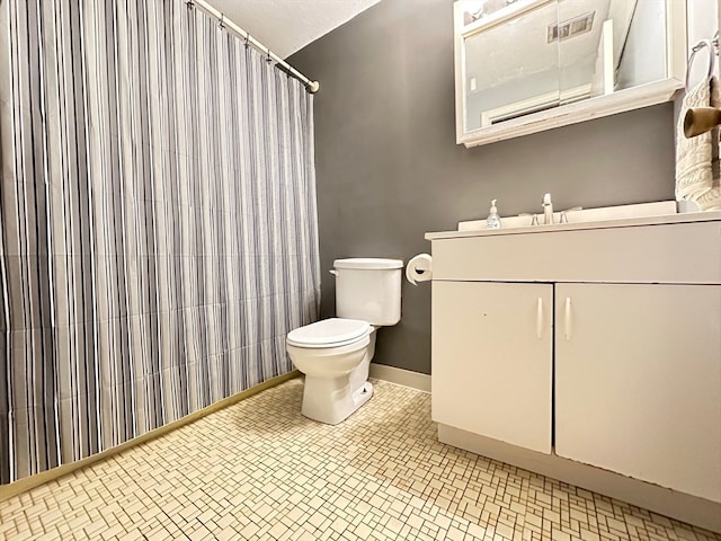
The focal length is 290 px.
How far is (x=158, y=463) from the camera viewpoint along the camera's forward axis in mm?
1087

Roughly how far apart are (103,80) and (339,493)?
1663 millimetres

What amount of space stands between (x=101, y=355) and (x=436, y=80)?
76.5 inches

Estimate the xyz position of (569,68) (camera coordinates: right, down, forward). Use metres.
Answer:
(0.88, -0.85, 1.22)

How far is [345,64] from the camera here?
73.5 inches

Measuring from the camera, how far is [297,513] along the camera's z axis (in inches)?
33.5

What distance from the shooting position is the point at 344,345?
4.06 ft

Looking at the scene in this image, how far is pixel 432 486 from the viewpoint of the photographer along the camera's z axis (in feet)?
3.11

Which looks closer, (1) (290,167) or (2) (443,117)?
(2) (443,117)

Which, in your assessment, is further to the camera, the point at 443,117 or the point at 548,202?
the point at 443,117

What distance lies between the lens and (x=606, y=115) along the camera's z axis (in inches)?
45.8

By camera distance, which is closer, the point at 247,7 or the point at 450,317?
the point at 450,317

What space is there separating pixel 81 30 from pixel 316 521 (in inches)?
69.8

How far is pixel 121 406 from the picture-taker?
1.10 m

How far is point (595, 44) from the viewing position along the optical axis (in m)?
1.18

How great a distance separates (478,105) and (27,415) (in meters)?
2.10

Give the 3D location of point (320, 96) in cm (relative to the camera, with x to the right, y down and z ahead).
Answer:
(-27, -119, 199)

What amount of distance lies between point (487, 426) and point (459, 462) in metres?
0.18

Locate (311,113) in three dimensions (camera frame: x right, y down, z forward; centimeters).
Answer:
(-34, -109, 202)

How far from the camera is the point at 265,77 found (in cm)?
168

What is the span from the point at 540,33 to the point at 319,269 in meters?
1.69

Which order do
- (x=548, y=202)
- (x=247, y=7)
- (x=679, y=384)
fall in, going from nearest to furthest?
(x=679, y=384), (x=548, y=202), (x=247, y=7)

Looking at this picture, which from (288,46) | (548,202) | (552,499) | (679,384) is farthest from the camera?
(288,46)
